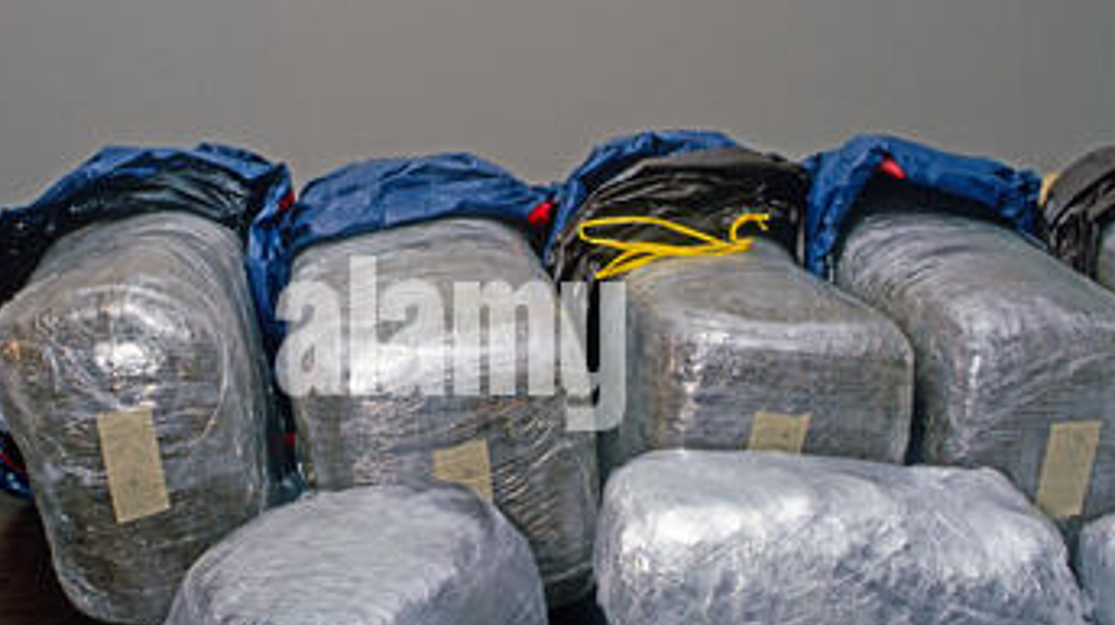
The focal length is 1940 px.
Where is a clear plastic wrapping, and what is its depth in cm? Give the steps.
Pixel: (824, 561)
Endpoints: (598, 548), (1071, 574)
Apparent size = √((1071 - 598)² + (574 - 548)²) = 474 px
Real size ≈ 39.3 cm
Distance from the camera = focal length × real size / apparent size = 1940 × 39.3 / 474 = 160.8 cm
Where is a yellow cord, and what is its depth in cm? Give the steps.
Pixel: (669, 250)
Endpoints: (585, 241), (766, 228)
Apparent size = √((766 - 585)² + (241 - 228)²) = 181 px
Real size ≈ 18.8 cm
Distance from the camera = focal length × real size / apparent size = 1940 × 18.8 / 181 = 201.5 cm
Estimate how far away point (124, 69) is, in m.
2.538
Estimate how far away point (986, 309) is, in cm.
177.2
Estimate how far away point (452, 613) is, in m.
1.634
